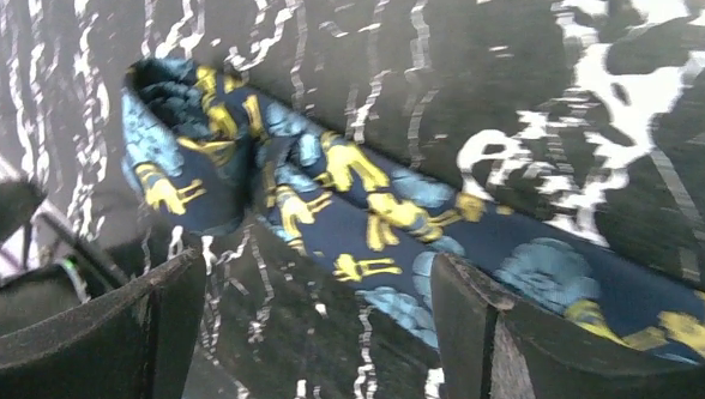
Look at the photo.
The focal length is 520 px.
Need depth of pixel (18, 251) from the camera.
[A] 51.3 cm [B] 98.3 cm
A
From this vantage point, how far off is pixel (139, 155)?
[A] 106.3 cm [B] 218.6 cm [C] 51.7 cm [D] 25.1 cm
D
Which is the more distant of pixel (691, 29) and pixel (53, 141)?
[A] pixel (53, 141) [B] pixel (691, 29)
A
